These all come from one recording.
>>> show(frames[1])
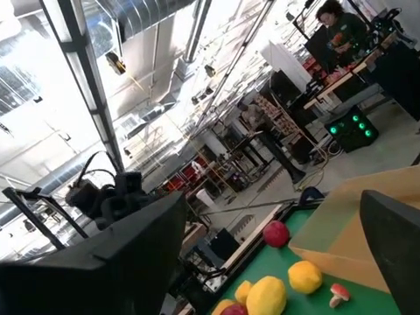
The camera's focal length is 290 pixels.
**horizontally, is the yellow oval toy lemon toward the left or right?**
right

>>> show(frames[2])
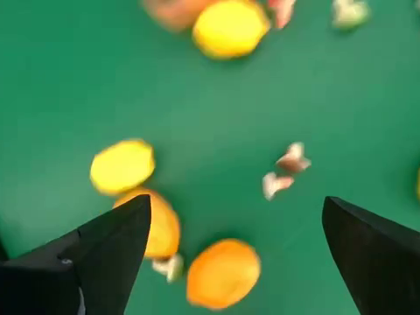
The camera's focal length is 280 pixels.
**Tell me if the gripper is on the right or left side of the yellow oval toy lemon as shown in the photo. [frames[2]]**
right

